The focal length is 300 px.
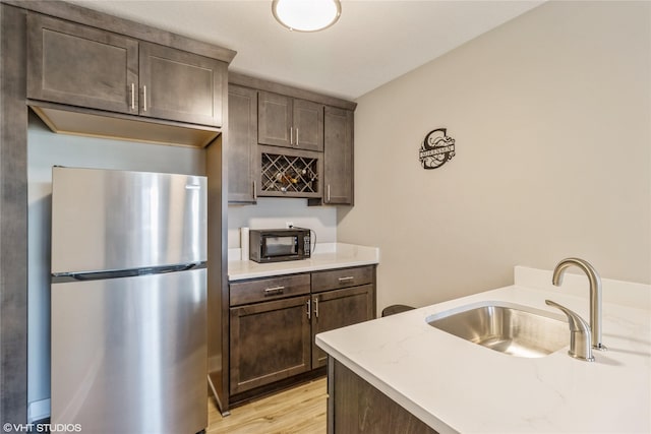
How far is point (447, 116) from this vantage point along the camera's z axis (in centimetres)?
209

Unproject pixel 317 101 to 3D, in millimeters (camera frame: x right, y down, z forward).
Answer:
(-69, -1049, 2711)

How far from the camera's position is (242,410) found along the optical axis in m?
2.04

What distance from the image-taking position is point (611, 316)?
1196mm

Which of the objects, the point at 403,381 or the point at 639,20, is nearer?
the point at 403,381

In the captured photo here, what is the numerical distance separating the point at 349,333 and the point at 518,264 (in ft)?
4.06

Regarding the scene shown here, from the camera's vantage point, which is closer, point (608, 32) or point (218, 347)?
point (608, 32)

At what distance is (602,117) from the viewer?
140 cm

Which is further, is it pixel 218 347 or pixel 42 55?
pixel 218 347

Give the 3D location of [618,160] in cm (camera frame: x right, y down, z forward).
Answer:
(133, -26, 135)

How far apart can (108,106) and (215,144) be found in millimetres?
666

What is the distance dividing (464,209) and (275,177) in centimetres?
155

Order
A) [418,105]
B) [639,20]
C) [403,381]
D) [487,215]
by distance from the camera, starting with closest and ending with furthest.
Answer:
[403,381] < [639,20] < [487,215] < [418,105]

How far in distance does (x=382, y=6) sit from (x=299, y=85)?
113 centimetres

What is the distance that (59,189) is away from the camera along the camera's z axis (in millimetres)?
1425

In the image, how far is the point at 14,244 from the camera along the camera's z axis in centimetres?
147

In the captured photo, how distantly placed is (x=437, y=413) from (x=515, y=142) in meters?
1.62

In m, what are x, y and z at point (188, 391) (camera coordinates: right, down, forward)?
(-0.80, 1.02, 1.75)

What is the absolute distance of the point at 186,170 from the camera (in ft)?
7.83

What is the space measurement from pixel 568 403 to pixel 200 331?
1.73 meters

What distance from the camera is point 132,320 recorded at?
5.13 feet

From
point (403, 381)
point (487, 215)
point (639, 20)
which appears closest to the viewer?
point (403, 381)

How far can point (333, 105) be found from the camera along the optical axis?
2812mm
